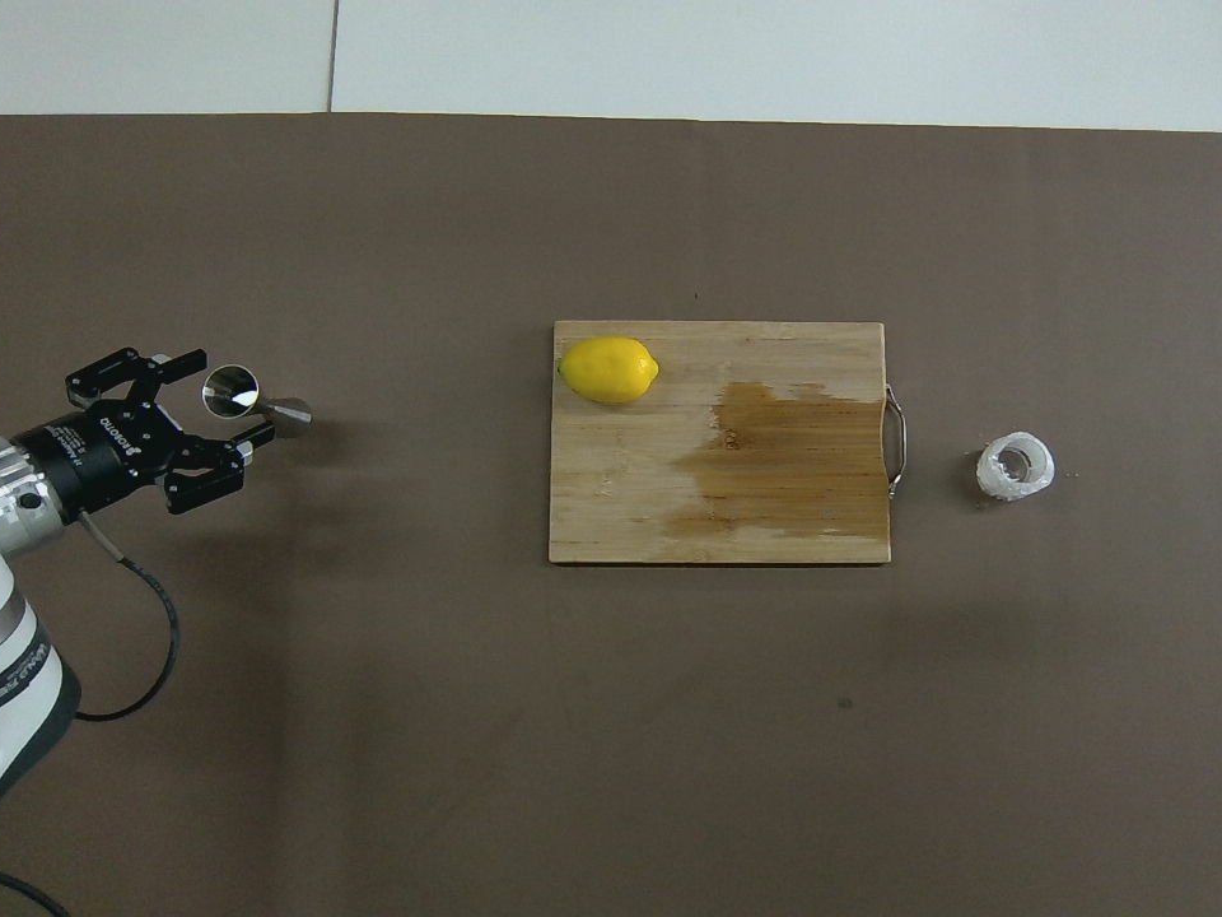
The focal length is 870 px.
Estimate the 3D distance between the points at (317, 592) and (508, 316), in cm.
33.2
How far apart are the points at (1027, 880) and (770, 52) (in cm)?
88.0
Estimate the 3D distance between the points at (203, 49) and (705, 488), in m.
0.720
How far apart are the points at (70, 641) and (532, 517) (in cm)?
46.1
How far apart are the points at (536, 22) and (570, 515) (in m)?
0.541
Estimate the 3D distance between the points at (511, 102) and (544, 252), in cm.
17.1
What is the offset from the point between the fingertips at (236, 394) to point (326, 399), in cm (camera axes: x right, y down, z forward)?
3.3, -0.3, 11.3
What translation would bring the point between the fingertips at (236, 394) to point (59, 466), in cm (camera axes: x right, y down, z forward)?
-6.1, 6.3, -13.1
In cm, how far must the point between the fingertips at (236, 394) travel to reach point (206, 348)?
15.9
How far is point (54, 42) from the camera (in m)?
0.941
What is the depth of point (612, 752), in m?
0.845
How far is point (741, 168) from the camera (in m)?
0.927
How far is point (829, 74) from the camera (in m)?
0.943
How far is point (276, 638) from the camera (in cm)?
84.8
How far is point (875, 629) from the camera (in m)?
0.859
